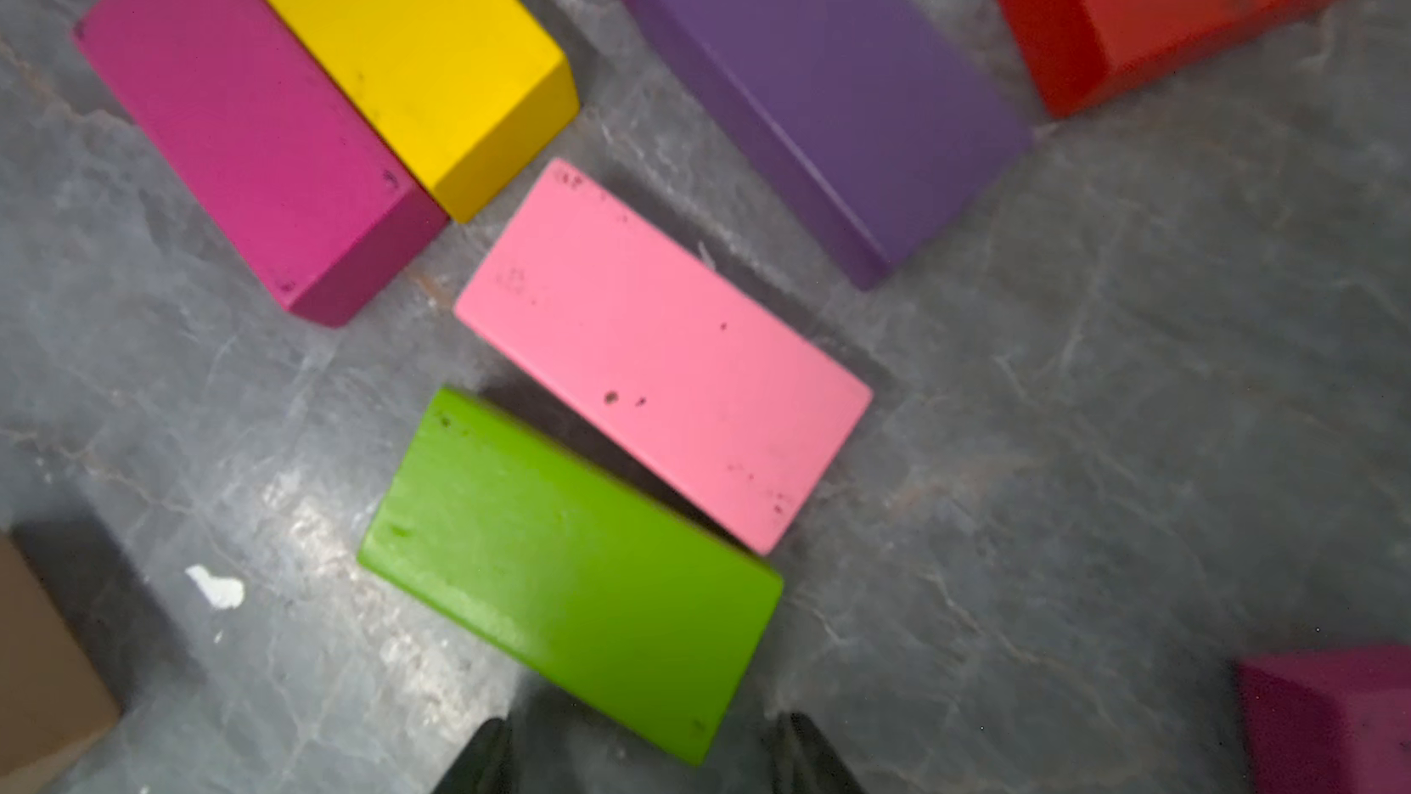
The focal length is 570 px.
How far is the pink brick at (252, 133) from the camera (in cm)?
9.0
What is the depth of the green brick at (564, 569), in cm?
8.6
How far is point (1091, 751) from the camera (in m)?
0.095
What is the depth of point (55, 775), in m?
0.102
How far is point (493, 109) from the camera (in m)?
0.091
